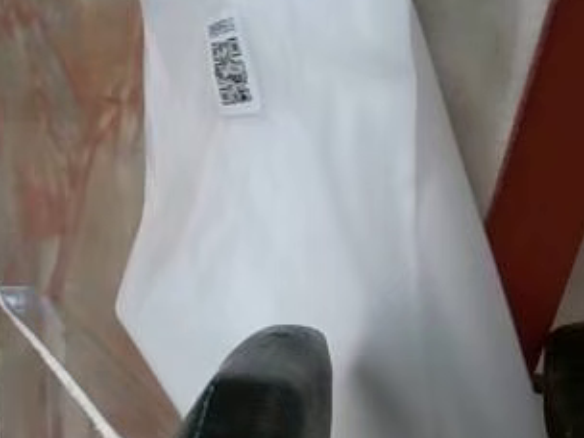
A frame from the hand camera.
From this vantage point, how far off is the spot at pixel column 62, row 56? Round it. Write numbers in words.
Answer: ten inches
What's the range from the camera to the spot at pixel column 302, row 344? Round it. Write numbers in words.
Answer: four inches
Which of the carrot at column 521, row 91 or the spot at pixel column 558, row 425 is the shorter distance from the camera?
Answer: no carrot in view
